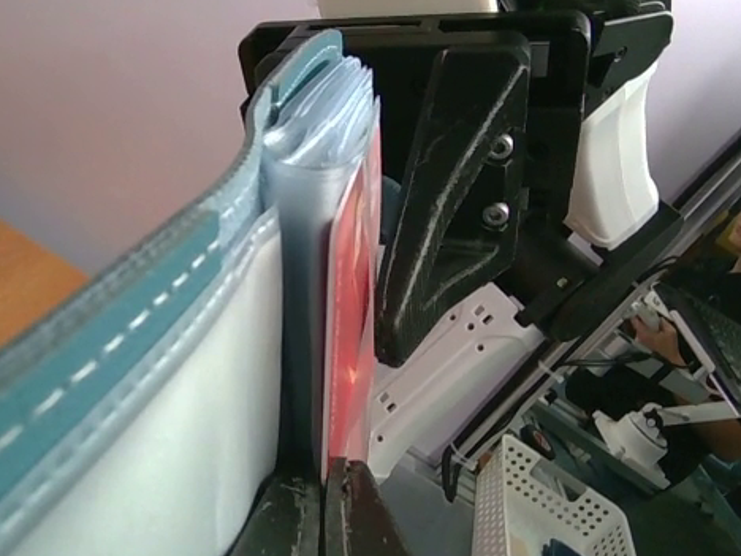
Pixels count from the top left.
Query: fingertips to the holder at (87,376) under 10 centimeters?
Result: Yes.
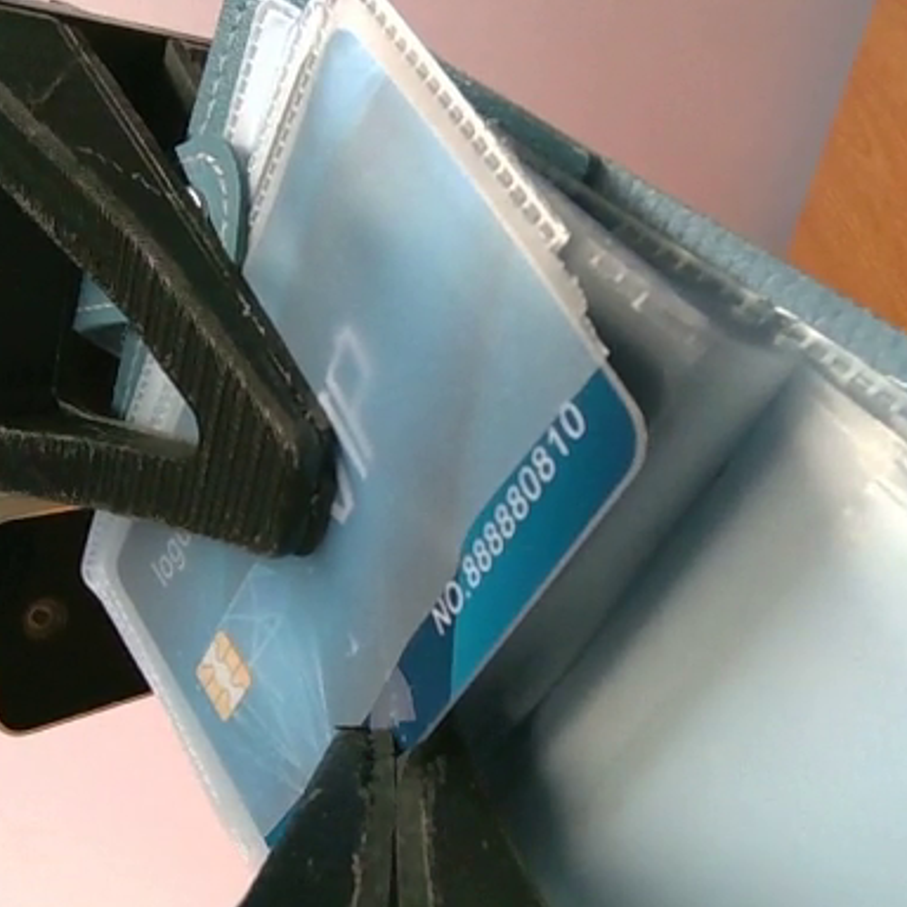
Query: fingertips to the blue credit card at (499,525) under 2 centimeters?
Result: No.
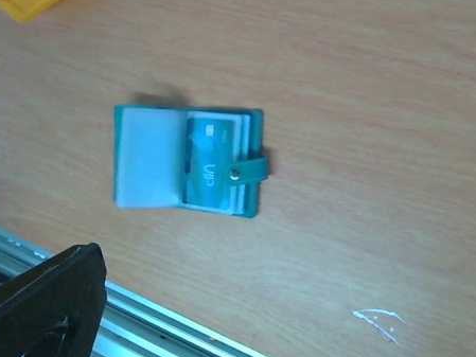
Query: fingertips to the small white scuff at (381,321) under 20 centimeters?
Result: No.
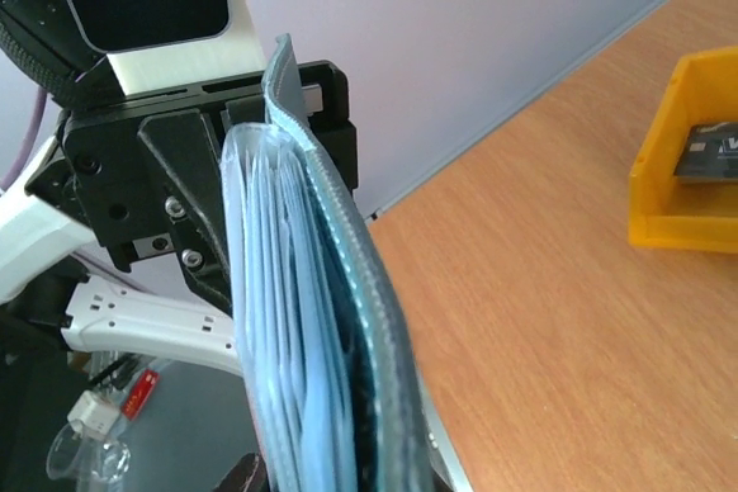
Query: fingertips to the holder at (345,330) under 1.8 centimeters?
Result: No.
